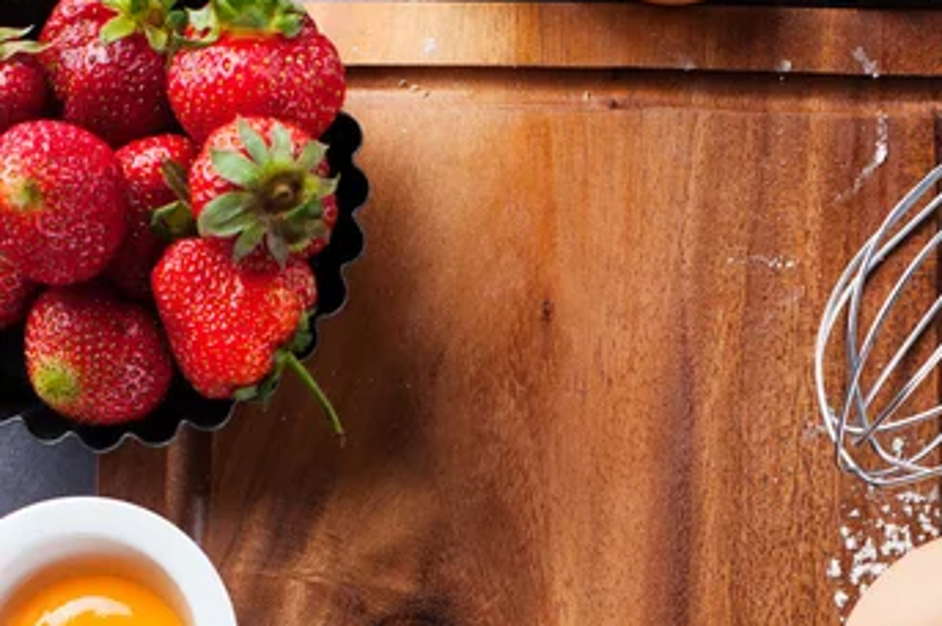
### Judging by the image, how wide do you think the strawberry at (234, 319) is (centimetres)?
3 cm or so.

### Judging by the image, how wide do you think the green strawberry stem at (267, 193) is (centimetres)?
3 cm or so.

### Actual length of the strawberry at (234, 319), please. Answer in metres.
About 0.05 m, I think.

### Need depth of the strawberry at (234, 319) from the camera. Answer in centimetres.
It's 54 cm away.

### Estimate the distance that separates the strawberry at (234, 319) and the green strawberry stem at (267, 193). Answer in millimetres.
About 28 mm apart.

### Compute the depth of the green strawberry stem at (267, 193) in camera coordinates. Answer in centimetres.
Maybe 52 cm.

